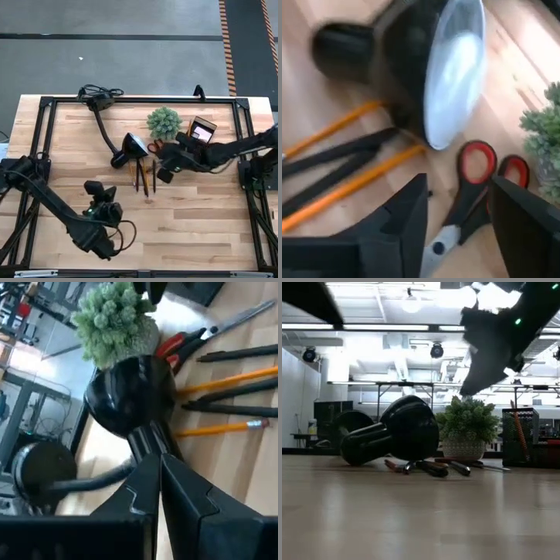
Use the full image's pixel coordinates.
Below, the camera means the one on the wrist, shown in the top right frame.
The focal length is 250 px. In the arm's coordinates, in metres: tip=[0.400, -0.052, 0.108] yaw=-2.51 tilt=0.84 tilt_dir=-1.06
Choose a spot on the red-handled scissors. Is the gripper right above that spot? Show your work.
Red-handled scissors: pixel (467, 192)
Where the gripper would land: (432, 222)
Gap right in the picture ≈ 0.030 m
Gap up in the picture ≈ 0.024 m
Picture right, in the arm's axes = (cos(yaw), sin(yaw)) = (cos(-2.51), sin(-2.51)) = (-0.807, -0.590)
Picture up, in the arm's axes = (-sin(yaw), cos(yaw)) = (0.590, -0.807)
Move = gap right × picture right + gap up × picture up = 0.030 × (-0.807, -0.590) + 0.024 × (0.590, -0.807) = (-0.010, -0.037) m
Goal = tip + move = (0.400, -0.052) + (-0.010, -0.037) = (0.390, -0.089) m
Distance to move = √((-0.010)² + (-0.037)²) = 0.038 m
Lined up (within 0.02 m)? 0.038 ≥ 0.02, so no
